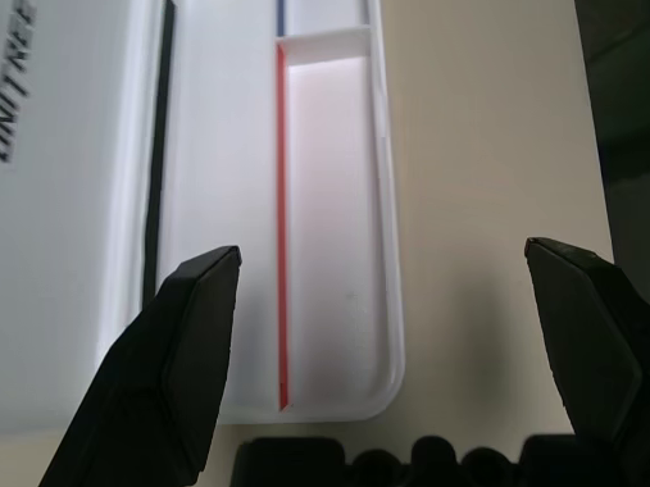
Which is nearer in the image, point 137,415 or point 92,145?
point 137,415

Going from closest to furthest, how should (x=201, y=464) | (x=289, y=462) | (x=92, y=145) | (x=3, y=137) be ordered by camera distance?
(x=289, y=462) < (x=201, y=464) < (x=3, y=137) < (x=92, y=145)

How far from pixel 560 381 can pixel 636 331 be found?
2.7 cm

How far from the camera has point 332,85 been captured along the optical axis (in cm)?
18.8

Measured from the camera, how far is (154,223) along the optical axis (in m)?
0.179

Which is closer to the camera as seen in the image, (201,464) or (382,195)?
(201,464)

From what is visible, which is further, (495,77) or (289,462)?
(495,77)

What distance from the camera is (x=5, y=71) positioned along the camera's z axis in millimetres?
142

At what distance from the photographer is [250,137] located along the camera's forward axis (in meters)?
0.188

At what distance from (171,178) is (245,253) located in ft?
0.135

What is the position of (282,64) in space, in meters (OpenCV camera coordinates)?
(-0.016, -0.069, 0.194)

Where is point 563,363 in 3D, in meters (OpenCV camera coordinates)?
(0.049, 0.024, 0.101)

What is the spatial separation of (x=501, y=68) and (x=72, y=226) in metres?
0.156

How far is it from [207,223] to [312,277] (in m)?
0.043

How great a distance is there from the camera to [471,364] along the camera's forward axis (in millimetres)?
156

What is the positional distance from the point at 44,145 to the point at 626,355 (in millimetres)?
157

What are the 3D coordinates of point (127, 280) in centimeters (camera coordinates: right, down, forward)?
(-6.5, 1.2, 16.8)

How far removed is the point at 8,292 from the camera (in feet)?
0.437

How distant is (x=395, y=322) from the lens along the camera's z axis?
0.162 meters

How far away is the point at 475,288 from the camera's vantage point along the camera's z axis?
162 millimetres

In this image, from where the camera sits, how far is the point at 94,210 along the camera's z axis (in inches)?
6.48

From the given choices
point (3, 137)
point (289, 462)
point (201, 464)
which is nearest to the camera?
point (289, 462)

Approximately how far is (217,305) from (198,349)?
0.047ft
